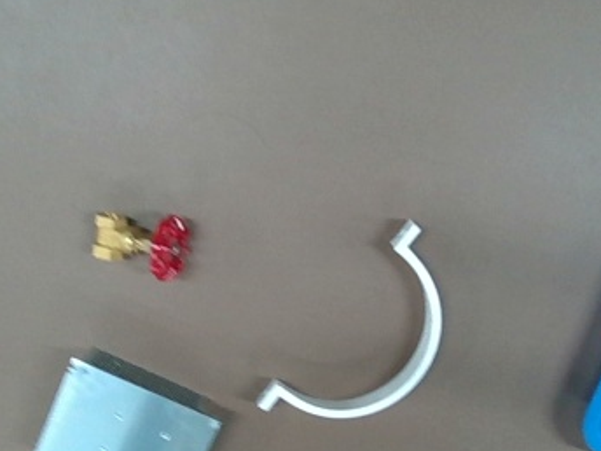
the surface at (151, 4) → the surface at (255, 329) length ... 10.6 in.
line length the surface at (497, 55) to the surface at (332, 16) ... 5.2 in.
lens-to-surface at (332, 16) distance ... 21.4 in.
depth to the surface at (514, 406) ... 23.2 in.
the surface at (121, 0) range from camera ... 21.1 in.
